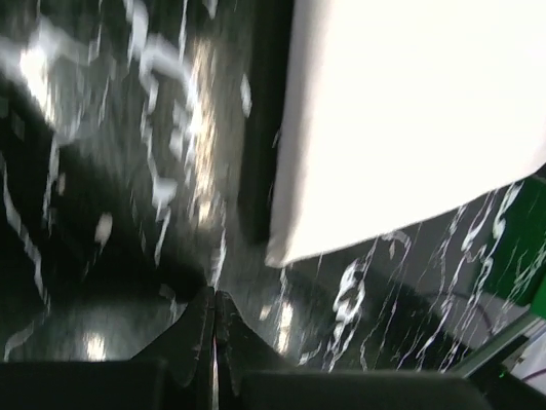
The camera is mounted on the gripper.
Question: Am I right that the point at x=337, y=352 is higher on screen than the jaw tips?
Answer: no

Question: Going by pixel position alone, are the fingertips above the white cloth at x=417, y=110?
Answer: no

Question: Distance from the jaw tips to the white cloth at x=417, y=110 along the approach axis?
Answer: 0.071 m

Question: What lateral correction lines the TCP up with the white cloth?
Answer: 0.084 m right

